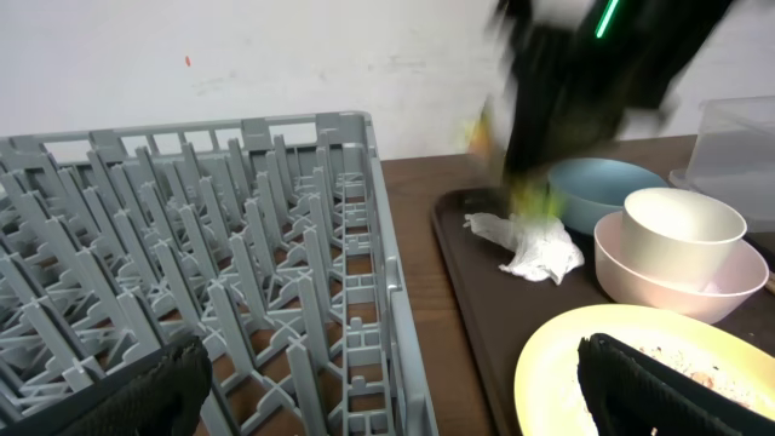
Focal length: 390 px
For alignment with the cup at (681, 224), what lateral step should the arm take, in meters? 0.24 right
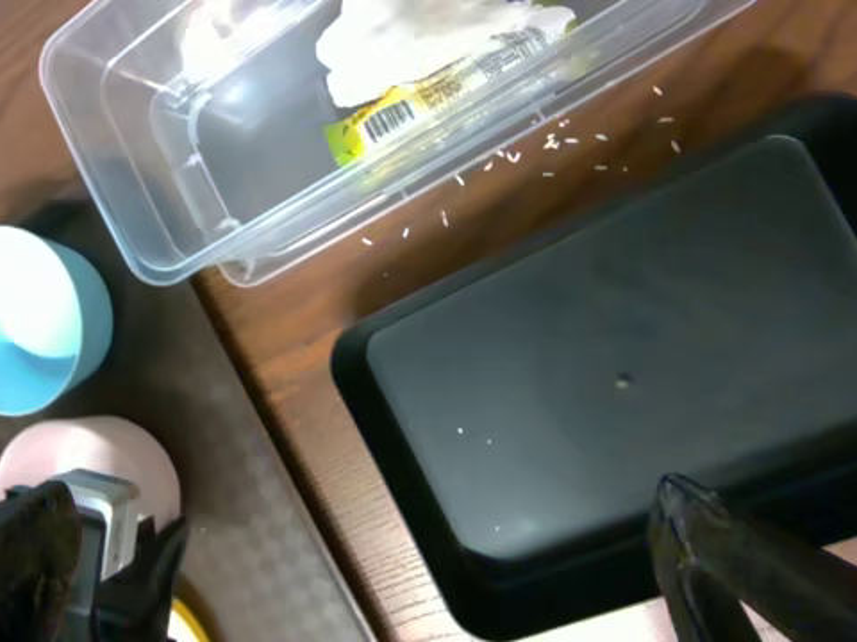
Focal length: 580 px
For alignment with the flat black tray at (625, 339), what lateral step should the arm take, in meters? 0.15 right
